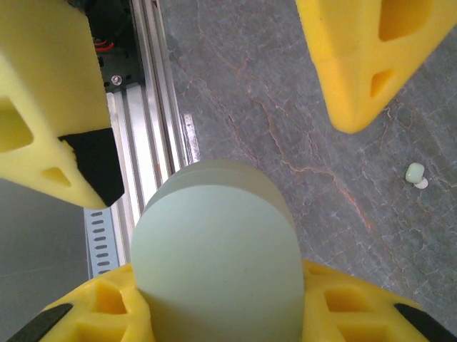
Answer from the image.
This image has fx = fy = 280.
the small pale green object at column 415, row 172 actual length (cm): 2.2
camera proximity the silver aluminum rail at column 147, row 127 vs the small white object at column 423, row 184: small white object
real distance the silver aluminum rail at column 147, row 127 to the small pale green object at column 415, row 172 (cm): 32.0
